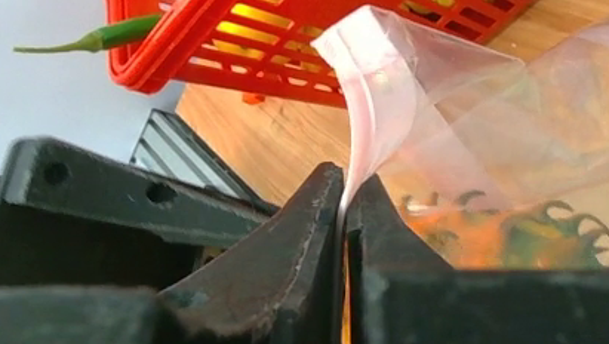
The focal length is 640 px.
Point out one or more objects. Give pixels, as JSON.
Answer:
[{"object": "pale pink zipper", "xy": [366, 104]}]

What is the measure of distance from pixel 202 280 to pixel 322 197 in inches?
1.56

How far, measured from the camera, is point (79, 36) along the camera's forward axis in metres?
0.807

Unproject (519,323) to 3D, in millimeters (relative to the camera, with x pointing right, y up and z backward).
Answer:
(11, -8, -33)

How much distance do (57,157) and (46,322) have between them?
0.180 meters

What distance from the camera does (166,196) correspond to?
0.219 metres

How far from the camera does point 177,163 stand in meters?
0.813

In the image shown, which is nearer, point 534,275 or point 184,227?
point 534,275

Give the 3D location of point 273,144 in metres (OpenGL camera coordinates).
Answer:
(-0.030, 0.030, -0.671)

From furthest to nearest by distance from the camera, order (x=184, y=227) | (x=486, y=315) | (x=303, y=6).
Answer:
(x=303, y=6), (x=184, y=227), (x=486, y=315)

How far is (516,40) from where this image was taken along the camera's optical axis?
46.0cm

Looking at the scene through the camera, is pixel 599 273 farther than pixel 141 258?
No

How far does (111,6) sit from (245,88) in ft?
0.336

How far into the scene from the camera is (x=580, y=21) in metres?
0.421

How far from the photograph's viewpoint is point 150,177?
218mm

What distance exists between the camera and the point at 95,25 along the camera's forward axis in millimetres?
811

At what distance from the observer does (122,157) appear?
912 mm

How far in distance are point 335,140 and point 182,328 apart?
55.6 centimetres
